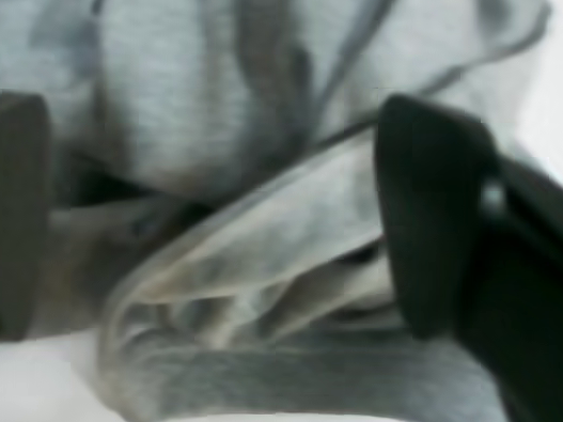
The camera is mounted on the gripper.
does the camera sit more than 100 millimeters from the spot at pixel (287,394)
yes
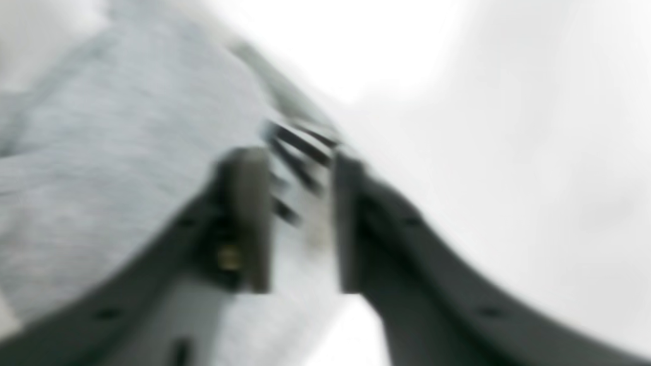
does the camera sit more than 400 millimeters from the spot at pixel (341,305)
no
